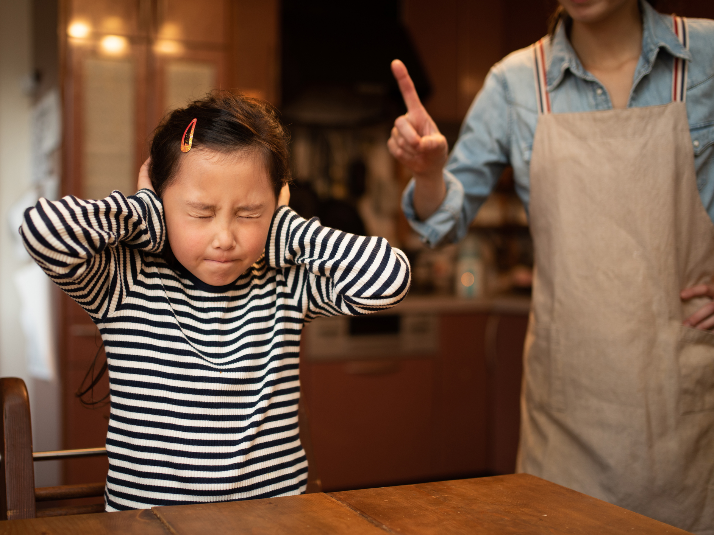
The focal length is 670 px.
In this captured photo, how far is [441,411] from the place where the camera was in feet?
9.14

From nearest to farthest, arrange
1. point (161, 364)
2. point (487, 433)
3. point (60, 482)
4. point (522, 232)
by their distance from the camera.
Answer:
point (161, 364)
point (60, 482)
point (487, 433)
point (522, 232)

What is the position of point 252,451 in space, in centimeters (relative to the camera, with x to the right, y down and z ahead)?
(-13, 23, 84)

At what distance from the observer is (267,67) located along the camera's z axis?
2.53m

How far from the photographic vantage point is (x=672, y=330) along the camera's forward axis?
1024 millimetres

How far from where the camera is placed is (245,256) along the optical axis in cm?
84

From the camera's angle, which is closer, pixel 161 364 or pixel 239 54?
pixel 161 364

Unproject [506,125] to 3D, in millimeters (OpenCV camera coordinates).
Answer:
(263, -252, 1177)

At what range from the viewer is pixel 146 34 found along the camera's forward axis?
92.9 inches

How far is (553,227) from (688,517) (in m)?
0.49

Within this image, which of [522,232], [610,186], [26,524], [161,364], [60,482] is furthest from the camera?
[522,232]

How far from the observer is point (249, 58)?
2.50 metres

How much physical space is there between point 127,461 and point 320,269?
13.4 inches

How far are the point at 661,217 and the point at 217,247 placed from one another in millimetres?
673

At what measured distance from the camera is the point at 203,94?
2402mm

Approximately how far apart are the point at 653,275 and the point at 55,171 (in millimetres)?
2015

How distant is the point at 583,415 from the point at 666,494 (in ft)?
0.54

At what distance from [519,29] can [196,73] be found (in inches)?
61.0

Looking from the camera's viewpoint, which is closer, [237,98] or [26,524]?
[26,524]

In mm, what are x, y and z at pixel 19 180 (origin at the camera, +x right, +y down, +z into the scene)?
(-1417, -367, 2800)

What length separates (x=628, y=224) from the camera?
1.05 metres

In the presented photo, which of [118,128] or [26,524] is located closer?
[26,524]

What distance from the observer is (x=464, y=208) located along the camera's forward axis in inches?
47.3
